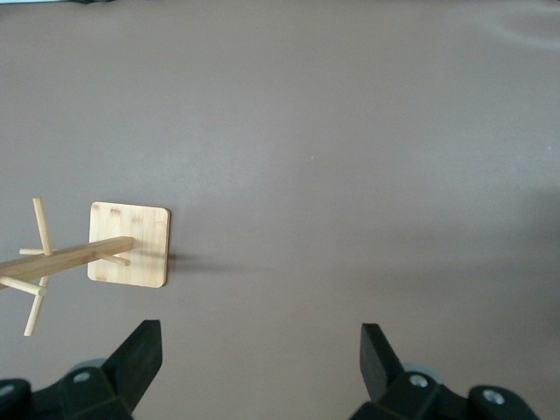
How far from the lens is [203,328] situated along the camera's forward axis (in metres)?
0.68

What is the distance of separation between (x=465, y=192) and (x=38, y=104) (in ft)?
2.79

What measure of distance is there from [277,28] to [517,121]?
475mm

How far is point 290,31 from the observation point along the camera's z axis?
63.5cm

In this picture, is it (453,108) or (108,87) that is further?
(108,87)

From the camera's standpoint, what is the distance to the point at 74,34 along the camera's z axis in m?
0.67

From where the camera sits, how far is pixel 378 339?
132mm

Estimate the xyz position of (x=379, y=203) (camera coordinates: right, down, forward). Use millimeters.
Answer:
(182, -20, 640)

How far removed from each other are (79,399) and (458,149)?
678 mm

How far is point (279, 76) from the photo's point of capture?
0.64 meters

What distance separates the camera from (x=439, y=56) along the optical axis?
61.9cm

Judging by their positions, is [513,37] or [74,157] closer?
[513,37]

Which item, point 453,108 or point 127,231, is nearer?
point 453,108

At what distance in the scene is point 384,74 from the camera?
628 millimetres

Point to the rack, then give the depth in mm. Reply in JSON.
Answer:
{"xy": [61, 258], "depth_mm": 467}

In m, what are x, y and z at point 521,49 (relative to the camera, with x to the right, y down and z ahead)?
(0.431, -0.297, 0.609)

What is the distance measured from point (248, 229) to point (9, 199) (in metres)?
0.50

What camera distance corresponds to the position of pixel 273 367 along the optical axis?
2.194 ft
